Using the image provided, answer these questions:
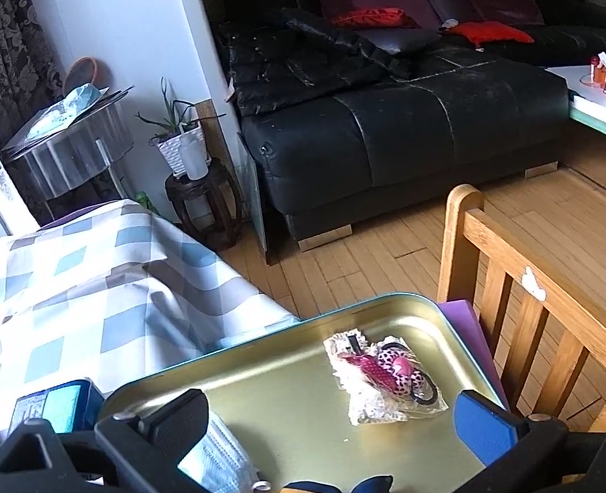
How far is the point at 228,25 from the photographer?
1.09 meters

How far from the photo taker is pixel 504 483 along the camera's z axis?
0.183 feet

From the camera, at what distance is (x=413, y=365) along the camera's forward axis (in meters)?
0.27

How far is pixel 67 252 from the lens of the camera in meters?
0.64

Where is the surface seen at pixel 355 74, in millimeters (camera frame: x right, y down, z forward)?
(143, -506, 1133)

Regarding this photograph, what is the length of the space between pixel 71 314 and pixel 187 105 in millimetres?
844

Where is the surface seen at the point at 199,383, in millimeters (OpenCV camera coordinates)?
(-89, 113, 327)

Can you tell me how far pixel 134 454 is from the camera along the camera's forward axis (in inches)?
2.70

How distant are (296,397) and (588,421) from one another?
0.57 metres

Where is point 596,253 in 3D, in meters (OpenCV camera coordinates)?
(0.724, -0.001, 0.844)

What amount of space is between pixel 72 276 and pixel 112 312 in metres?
0.16

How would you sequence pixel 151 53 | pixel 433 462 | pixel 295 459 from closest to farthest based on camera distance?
pixel 433 462
pixel 295 459
pixel 151 53

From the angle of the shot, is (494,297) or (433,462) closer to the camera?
(433,462)

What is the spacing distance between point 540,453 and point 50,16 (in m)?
1.39

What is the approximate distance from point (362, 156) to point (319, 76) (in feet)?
1.02

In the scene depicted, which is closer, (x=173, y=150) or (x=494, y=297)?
(x=494, y=297)

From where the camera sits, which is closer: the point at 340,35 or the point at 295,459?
the point at 295,459

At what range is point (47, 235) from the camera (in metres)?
0.69

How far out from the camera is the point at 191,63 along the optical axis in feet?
3.60

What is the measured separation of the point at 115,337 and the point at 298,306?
0.58 meters

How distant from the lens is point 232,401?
312 millimetres

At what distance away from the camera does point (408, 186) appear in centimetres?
108.3

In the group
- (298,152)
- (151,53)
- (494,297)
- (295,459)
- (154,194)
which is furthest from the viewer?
(154,194)
